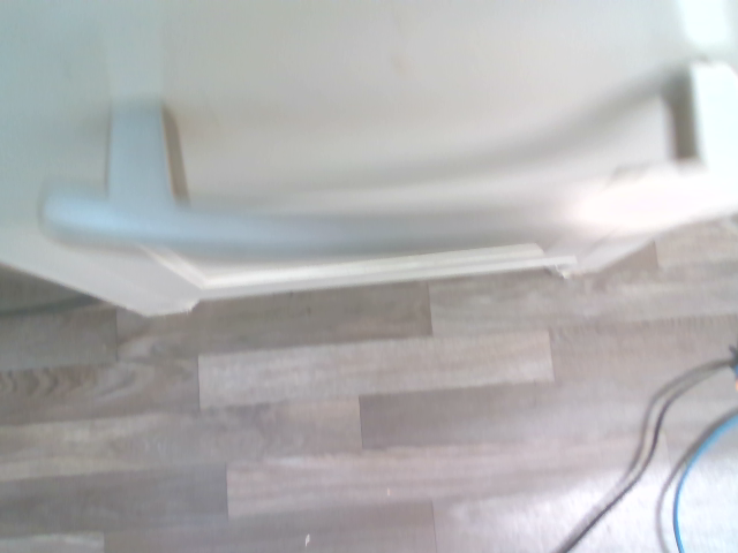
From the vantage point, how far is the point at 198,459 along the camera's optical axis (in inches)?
35.58

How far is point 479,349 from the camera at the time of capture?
93.1 cm

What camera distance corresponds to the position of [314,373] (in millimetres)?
922

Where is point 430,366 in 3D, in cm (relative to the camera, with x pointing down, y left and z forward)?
(12.9, -8.0, 92.7)

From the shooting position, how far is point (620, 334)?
93.8cm

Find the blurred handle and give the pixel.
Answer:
(287,224)

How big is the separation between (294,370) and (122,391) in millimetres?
223

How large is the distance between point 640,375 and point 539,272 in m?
0.188

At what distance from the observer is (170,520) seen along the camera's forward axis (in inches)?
35.13

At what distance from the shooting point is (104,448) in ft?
2.964

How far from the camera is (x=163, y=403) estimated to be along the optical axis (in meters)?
0.913

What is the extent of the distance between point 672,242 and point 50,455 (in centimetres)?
86.6

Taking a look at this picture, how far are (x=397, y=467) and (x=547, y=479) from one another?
19.4 cm

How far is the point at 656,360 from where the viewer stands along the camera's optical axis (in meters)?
0.934

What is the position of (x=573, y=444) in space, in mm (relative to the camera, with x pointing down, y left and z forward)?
(227, -264, 916)
